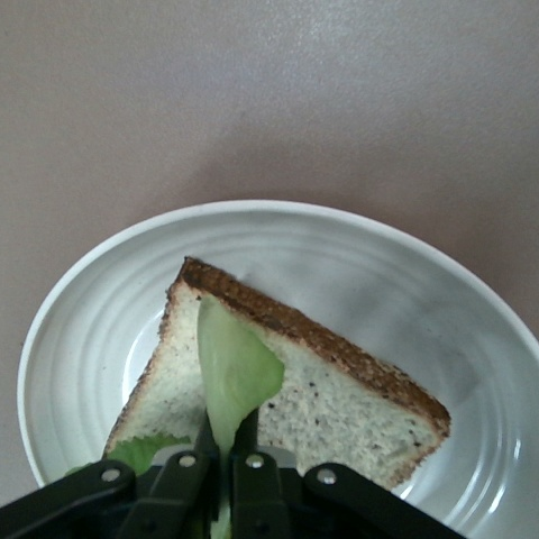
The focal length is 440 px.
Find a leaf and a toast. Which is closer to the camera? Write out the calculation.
Leaf: at (233, 367), depth ≈ 12.8 cm
Toast: at (328, 386), depth ≈ 14.9 cm
Comparison: 12.8 < 14.9
Closer: leaf
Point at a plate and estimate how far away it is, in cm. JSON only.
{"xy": [508, 336], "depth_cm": 12.5}
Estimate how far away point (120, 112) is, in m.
0.15
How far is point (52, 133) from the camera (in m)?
0.16
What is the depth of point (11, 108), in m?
0.15
